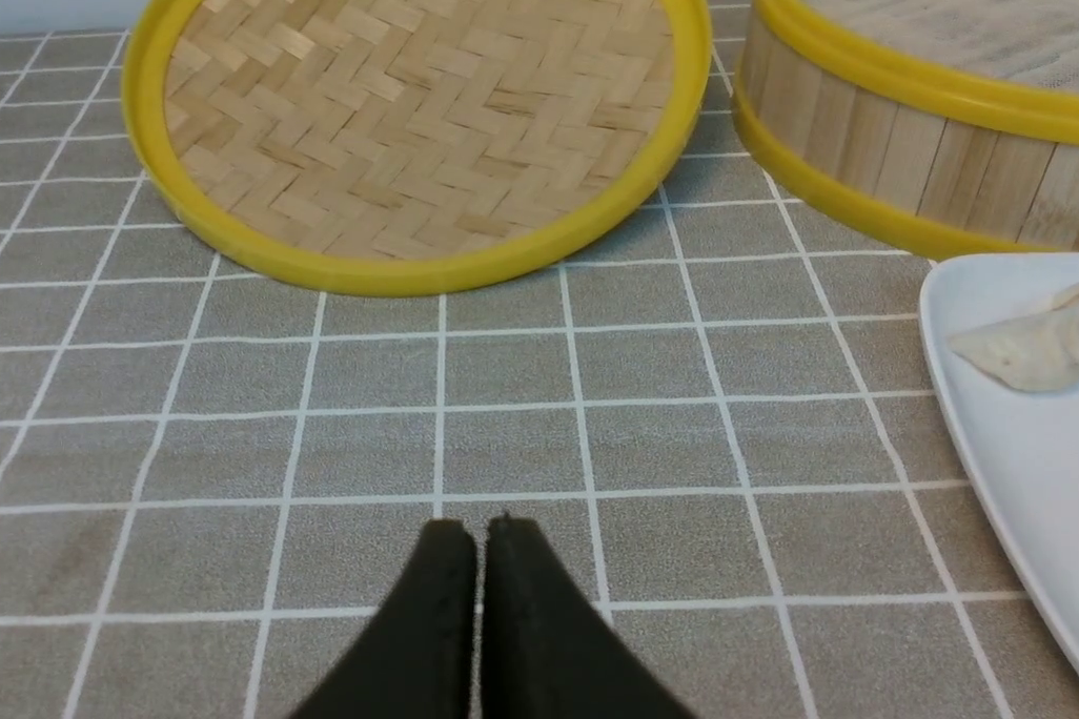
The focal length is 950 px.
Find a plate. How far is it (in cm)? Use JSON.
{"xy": [1041, 444], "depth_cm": 29.5}
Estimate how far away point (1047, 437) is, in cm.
29.6
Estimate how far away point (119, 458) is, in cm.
30.8
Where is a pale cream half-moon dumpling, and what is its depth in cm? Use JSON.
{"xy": [1032, 352], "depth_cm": 31.8}
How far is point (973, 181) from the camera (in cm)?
34.5
